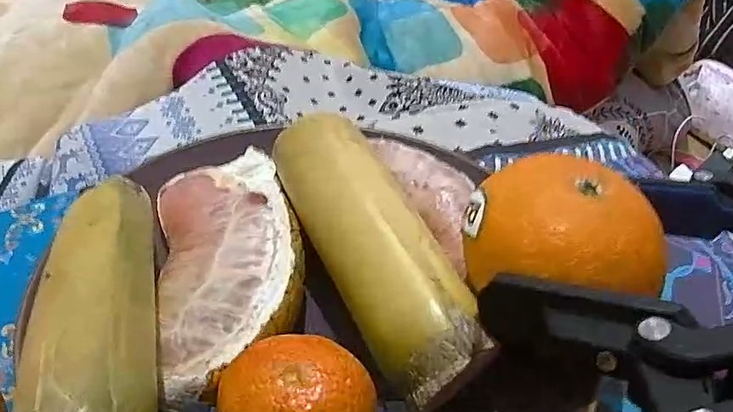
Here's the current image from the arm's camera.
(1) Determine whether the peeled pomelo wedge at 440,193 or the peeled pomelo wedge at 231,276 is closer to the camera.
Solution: The peeled pomelo wedge at 231,276.
